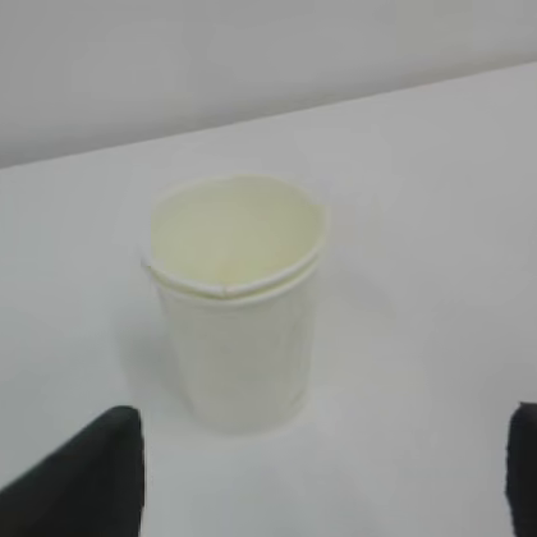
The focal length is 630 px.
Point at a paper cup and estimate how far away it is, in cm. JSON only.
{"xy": [242, 335], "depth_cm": 22.0}
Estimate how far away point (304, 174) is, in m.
0.43
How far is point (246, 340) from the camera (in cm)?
22.2
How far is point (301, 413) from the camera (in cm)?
26.8
